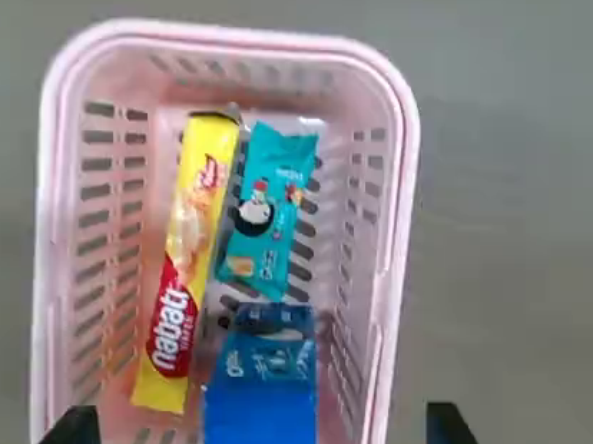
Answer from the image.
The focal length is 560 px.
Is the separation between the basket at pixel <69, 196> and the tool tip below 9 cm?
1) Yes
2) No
2
